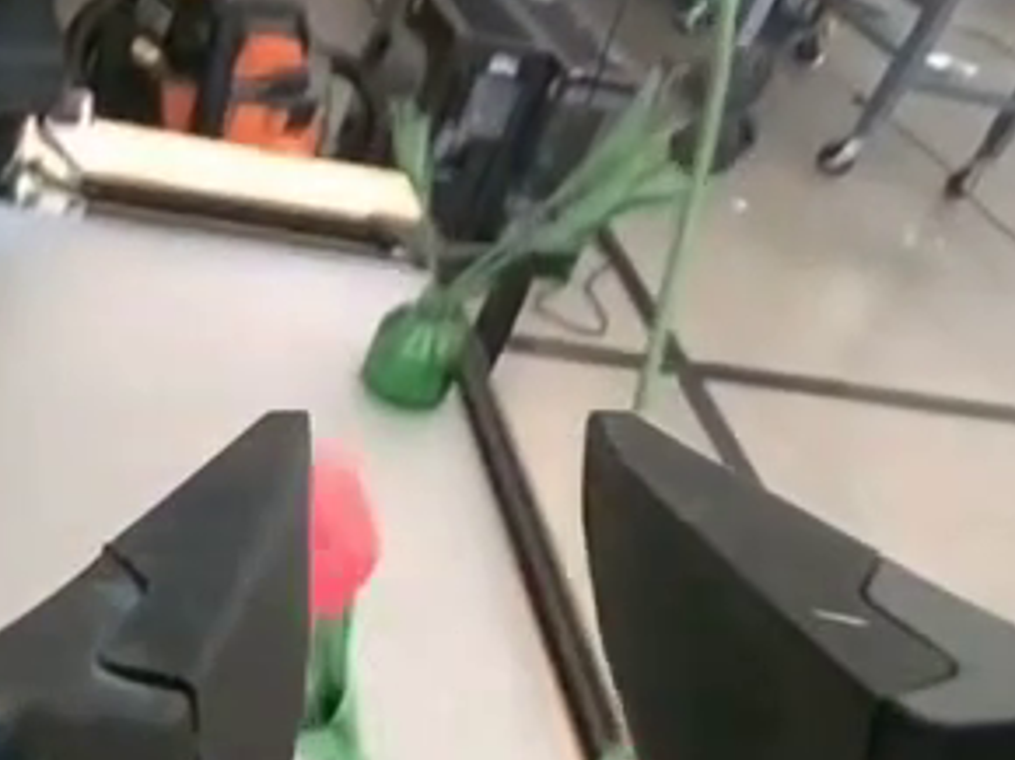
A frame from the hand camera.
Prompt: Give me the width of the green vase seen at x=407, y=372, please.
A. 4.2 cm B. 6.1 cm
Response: B

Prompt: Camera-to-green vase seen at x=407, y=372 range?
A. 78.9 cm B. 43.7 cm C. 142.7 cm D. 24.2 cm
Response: A

